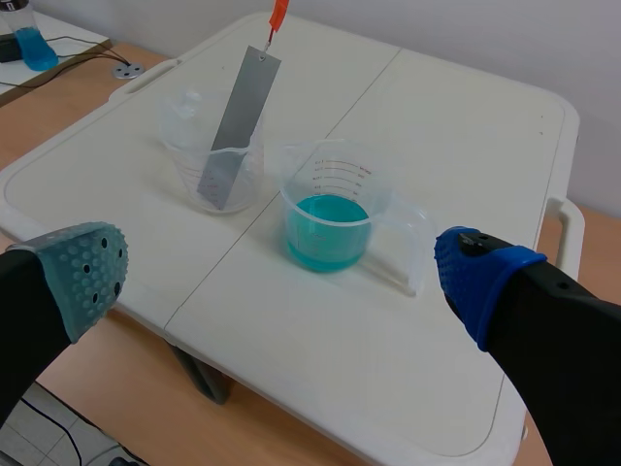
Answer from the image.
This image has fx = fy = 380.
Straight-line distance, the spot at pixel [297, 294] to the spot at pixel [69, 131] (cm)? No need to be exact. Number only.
34
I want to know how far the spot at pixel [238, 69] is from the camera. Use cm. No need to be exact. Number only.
56
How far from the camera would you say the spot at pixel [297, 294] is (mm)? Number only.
343
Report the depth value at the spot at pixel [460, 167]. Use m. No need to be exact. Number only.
0.47
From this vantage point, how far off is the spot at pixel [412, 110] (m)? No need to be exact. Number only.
0.53
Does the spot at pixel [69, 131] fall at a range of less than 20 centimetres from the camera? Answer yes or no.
No.
